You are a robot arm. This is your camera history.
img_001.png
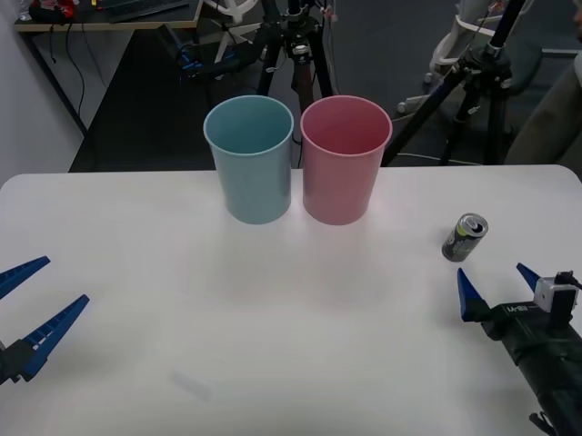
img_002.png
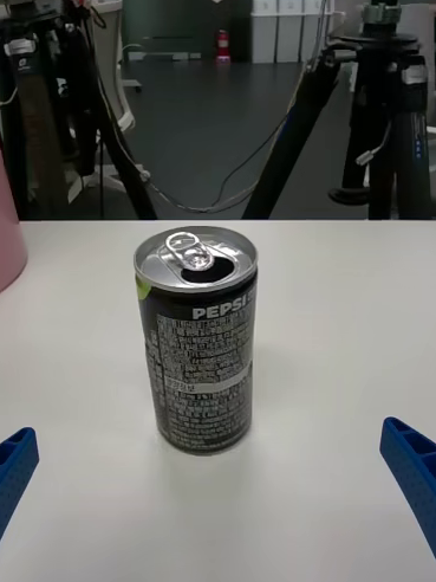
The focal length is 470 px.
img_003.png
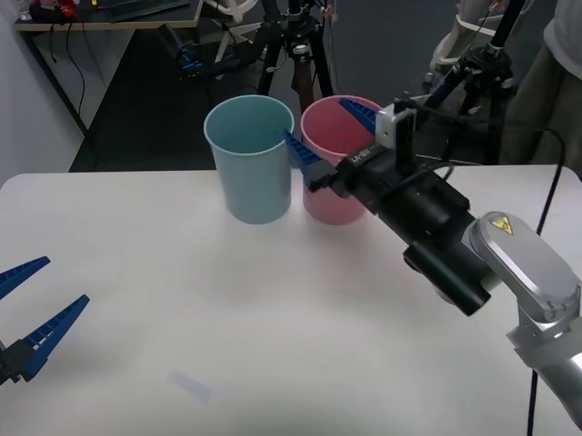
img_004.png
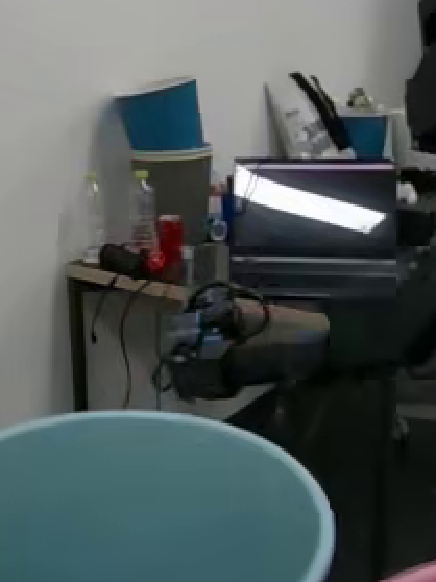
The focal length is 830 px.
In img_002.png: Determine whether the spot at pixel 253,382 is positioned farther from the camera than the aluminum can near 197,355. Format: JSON {"answer": true}
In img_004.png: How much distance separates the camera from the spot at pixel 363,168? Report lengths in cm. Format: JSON {"answer_cm": 181.3}
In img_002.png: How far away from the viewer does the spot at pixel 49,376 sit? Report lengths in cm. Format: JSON {"answer_cm": 28.0}
